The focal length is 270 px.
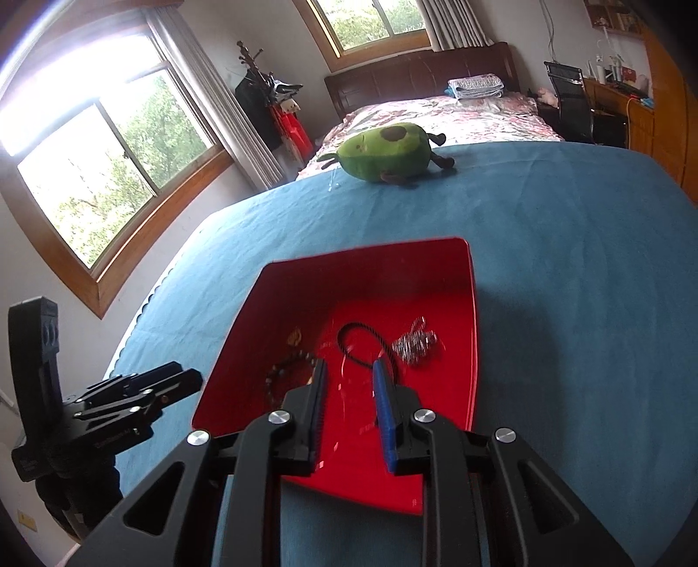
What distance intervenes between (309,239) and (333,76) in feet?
8.339

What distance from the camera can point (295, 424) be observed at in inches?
3.02

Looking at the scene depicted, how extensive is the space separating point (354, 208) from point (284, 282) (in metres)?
0.211

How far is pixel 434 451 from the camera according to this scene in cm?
6.2

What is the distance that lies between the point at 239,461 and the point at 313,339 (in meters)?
0.263

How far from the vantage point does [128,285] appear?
3.616 feet

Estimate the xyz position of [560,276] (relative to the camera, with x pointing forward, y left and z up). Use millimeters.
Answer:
(229, -237, 23)

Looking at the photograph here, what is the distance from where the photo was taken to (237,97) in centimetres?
156.4

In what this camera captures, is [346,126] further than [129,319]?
Yes

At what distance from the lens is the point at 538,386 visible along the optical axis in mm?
182

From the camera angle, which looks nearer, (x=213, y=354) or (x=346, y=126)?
(x=213, y=354)

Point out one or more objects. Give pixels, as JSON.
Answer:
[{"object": "black cord necklace", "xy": [371, 344]}]

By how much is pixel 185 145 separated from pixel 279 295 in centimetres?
192.1

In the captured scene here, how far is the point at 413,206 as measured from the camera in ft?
1.329

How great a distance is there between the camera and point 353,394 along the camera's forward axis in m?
0.254

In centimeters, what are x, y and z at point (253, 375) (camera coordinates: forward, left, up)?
(30.2, 11.5, -9.5)

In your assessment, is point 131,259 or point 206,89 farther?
point 206,89

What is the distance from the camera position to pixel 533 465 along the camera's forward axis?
0.049 meters
